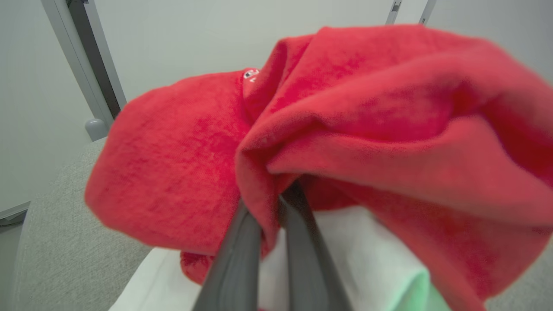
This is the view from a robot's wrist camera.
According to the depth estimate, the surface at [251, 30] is 57.4 cm from the camera.
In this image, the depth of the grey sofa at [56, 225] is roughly 17.5 cm.
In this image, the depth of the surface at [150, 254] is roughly 15.1 cm.
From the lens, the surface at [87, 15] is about 36.6 cm away.
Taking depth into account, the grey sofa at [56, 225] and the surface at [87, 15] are 40.1 cm apart.
